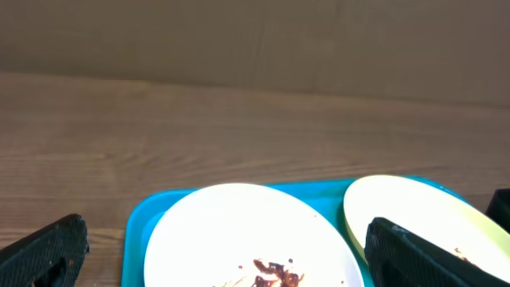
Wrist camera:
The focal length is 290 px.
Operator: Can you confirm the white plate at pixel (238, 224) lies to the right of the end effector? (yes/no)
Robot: Yes.
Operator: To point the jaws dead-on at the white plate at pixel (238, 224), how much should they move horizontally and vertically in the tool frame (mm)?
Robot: Right by 13 mm and down by 149 mm.
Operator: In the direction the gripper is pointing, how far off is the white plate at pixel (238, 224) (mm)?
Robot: ~154 mm.
